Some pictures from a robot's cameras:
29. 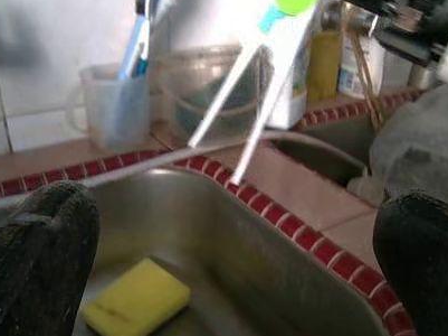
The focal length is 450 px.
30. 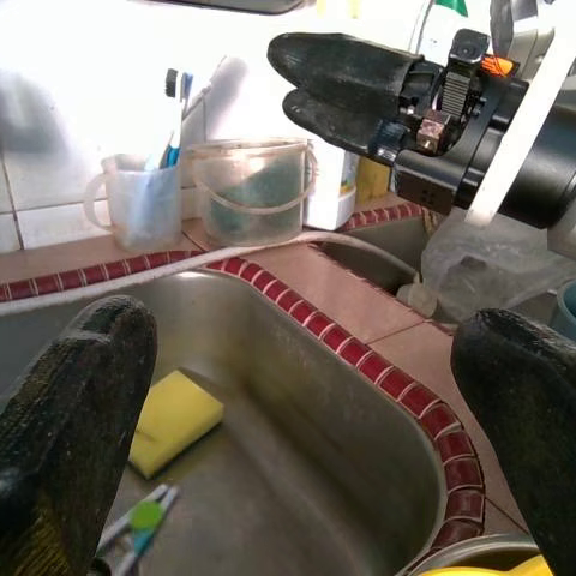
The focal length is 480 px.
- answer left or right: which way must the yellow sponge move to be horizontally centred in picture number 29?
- right
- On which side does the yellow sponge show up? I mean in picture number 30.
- left
